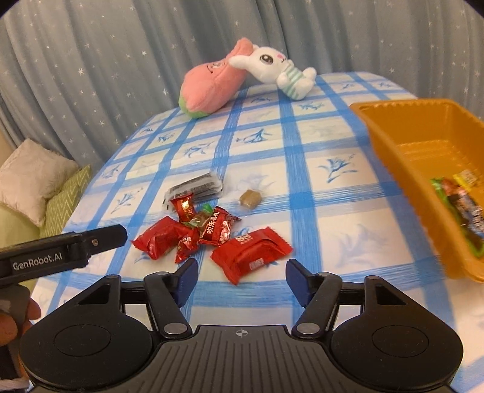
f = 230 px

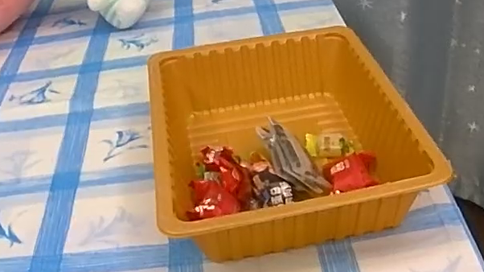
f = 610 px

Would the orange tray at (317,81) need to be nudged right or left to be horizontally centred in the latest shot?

Left.

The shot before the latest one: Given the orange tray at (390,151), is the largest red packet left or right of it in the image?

Left.

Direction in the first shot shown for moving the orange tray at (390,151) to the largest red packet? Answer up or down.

Down.

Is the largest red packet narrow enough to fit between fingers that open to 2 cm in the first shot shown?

No.

